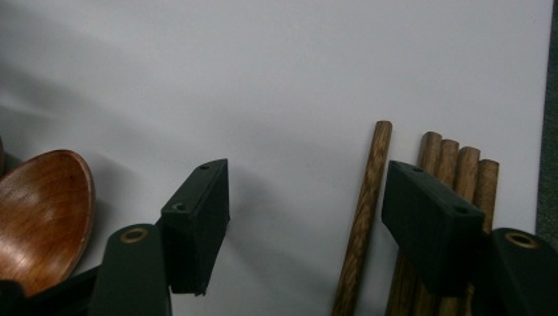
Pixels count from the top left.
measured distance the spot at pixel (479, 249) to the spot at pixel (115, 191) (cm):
12
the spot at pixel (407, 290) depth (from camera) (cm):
9
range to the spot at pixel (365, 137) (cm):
12
